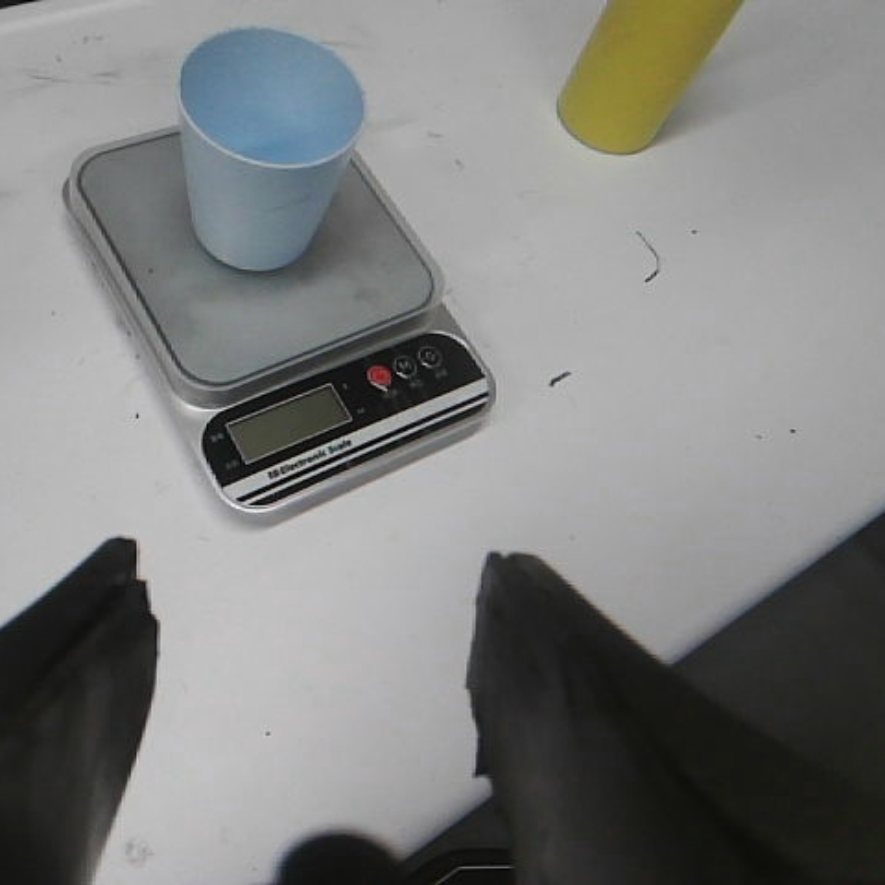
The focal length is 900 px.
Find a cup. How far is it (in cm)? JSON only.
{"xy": [271, 106], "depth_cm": 40.1}
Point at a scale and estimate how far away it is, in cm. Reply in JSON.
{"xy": [318, 373], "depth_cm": 41.6}
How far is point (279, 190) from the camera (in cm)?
35.6
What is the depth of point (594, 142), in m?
0.55
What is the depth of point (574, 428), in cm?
45.4
